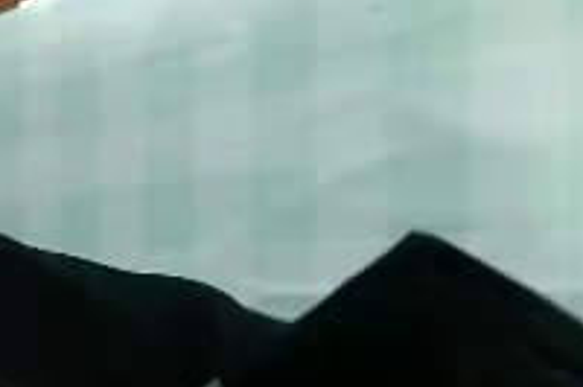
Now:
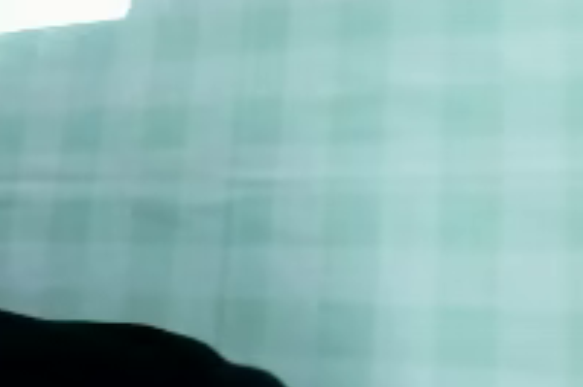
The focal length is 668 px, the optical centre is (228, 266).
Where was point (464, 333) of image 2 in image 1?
out of view
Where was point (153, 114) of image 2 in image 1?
[163, 198]
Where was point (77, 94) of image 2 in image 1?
[77, 173]
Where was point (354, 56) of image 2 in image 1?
[430, 88]
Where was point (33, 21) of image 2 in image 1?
[19, 79]
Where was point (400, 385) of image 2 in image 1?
out of view
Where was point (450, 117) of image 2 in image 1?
out of view
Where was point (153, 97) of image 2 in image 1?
[160, 173]
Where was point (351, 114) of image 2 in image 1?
[432, 189]
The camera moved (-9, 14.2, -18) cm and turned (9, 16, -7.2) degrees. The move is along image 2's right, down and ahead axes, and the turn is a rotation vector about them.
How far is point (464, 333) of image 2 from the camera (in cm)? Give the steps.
Match in image 1: out of view, so can't triangulate
Depth by eye: about 45.6 cm
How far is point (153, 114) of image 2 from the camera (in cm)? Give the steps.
Match in image 1: (163, 198)
Lens distortion: small
Corrected for the turn = (163, 198) rotated by (-9, -16, 7.2) degrees = (-32, 282)
Shift in x = -32 - 153 = -185 px
Pixels from centre = -32 - 228 = -260 px
Depth = (focal length * move right - pixels from centre * move ahead) / shift = (668 * (-9) - (-260) * (-18)) / (-185) = (-6012 - 4680) / (-185) = -10692 / (-185) = 57.8 cm
